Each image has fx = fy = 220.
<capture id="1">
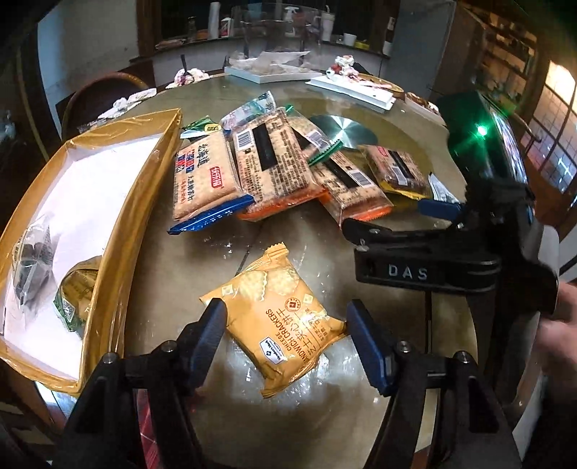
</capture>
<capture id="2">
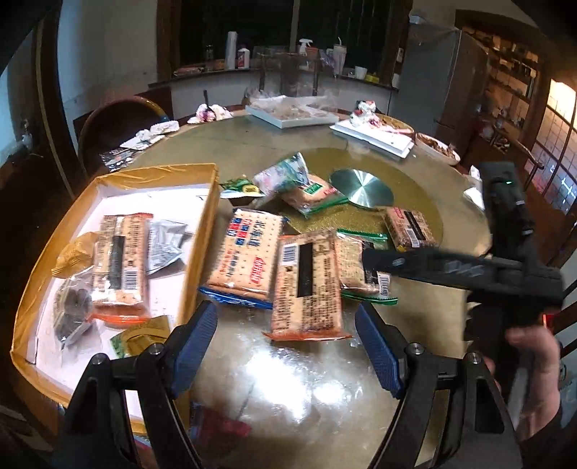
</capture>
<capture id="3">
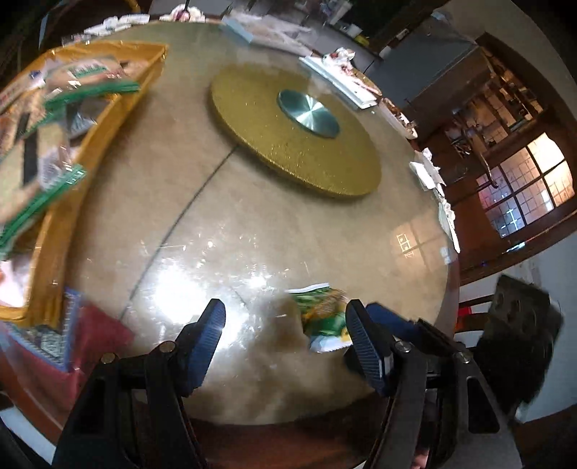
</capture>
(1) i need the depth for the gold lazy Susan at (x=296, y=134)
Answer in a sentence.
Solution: It's 27.9cm away.
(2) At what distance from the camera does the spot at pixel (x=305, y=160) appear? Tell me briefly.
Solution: Roughly 26.7cm from the viewpoint.
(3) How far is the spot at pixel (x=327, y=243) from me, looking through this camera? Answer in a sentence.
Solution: The spot at pixel (x=327, y=243) sits about 25.8cm away.
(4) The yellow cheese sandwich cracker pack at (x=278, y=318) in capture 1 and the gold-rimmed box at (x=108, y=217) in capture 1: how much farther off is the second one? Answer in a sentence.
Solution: It's 5.7cm farther away.
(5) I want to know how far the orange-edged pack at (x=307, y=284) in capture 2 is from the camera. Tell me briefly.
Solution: Depth: 18.4cm.
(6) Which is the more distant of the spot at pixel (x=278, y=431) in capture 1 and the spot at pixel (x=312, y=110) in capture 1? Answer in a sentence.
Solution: The spot at pixel (x=312, y=110) in capture 1 is the farther one.
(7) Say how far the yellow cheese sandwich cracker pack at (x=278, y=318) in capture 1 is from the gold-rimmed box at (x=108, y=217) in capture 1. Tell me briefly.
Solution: About 19.0cm apart.
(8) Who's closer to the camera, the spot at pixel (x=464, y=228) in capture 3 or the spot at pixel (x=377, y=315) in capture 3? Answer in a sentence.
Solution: The closer one is the spot at pixel (x=377, y=315) in capture 3.
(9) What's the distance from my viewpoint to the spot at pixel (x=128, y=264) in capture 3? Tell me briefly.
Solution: Maybe 14.4cm.
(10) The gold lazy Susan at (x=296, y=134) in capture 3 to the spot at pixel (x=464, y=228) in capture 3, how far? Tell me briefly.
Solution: About 216.8cm.
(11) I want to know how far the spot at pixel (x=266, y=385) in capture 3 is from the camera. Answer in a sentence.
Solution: Its depth is about 16.4cm.
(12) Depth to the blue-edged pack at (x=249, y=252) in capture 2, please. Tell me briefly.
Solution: About 21.4cm from the camera.
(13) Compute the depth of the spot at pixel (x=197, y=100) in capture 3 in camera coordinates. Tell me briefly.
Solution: Roughly 24.3cm.
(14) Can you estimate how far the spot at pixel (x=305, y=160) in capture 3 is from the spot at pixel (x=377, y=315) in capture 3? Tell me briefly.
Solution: 20.0cm or so.
